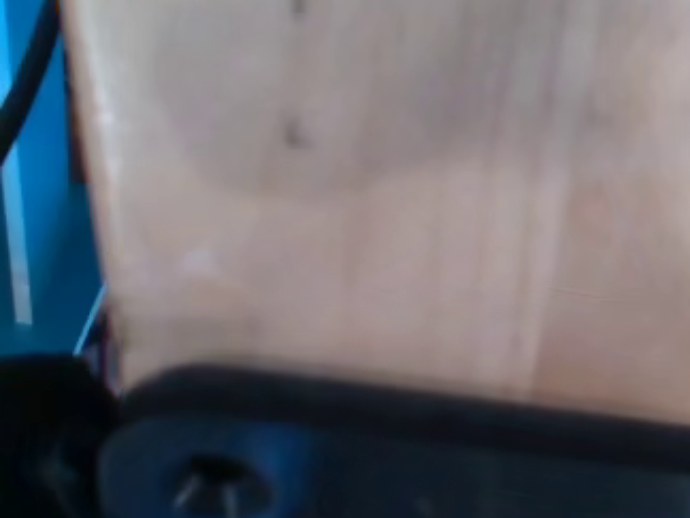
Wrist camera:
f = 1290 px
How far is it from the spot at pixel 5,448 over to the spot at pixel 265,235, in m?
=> Straight line: 0.047 m.
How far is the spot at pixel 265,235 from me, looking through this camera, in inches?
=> Roughly 4.9 in from the viewpoint.
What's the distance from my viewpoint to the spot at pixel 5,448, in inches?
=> I'd estimate 6.0 in.
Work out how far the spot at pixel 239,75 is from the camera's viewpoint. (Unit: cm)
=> Maybe 11.3 cm.
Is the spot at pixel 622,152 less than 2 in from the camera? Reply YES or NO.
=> NO.
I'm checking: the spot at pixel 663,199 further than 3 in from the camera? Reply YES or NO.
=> YES.
